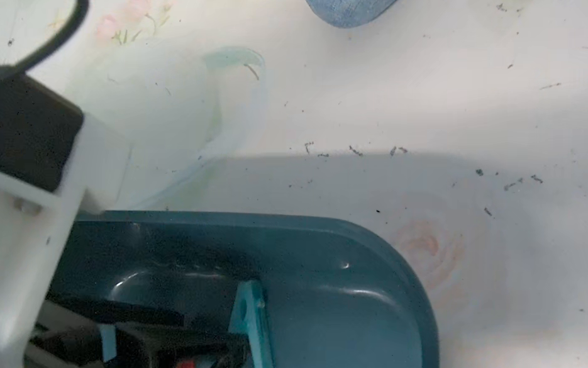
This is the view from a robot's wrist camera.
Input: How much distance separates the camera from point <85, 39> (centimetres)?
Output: 40.9
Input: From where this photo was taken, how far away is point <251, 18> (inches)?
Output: 12.7
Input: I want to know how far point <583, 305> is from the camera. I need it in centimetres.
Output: 17.1
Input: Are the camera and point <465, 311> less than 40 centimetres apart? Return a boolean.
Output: True
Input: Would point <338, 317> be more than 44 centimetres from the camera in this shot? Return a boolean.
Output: False
